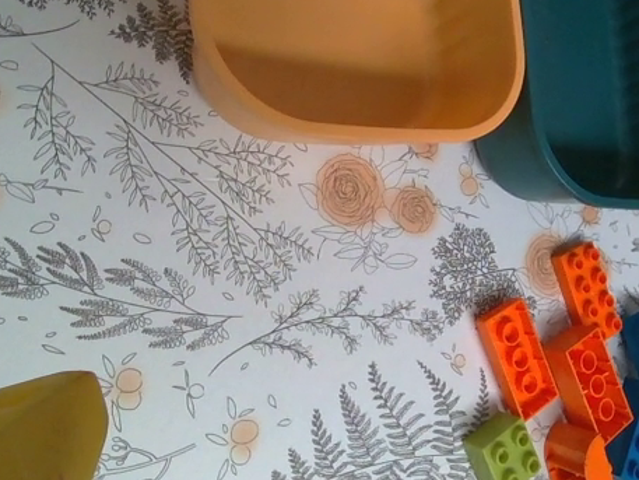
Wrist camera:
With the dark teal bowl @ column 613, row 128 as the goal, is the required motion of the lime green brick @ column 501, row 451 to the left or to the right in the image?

right

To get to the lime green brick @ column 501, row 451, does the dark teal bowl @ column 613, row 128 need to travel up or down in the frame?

down

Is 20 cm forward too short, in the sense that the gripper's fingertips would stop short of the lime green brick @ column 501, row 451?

No.

